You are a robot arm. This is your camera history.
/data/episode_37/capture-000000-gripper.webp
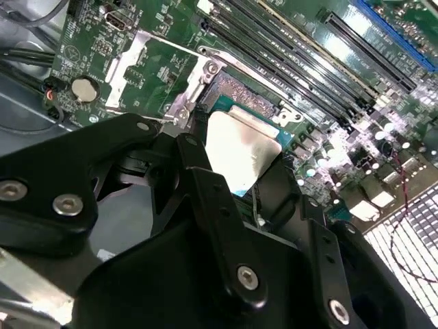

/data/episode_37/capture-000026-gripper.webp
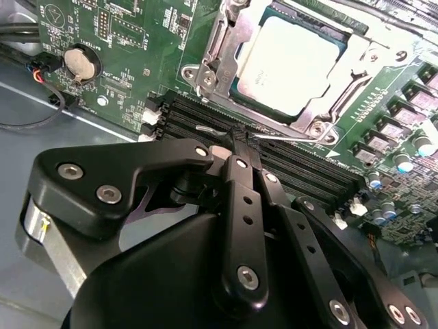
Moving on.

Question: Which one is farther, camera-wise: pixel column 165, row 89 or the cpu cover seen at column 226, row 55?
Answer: pixel column 165, row 89

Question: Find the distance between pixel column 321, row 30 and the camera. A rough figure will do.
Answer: 124 mm

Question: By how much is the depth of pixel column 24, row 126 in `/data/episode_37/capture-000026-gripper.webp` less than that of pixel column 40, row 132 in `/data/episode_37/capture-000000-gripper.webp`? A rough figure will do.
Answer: 45 mm

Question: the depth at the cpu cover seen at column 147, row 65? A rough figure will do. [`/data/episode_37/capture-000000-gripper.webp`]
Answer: 212 mm

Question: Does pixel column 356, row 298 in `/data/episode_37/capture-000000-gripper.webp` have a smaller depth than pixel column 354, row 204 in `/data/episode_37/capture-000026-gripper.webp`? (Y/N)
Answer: Y

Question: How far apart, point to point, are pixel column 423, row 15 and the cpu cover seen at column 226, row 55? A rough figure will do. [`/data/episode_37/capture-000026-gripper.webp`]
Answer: 88 mm

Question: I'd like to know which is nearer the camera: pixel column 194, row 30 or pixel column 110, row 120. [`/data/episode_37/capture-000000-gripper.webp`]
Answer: pixel column 110, row 120

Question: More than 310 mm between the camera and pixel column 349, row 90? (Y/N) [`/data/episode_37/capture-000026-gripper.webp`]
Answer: N

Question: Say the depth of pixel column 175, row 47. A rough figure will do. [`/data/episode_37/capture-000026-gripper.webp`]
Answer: 152 mm

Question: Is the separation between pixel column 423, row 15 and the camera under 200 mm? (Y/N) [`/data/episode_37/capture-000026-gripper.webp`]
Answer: Y

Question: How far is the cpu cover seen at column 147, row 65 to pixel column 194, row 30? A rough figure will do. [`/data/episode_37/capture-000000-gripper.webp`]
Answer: 46 mm

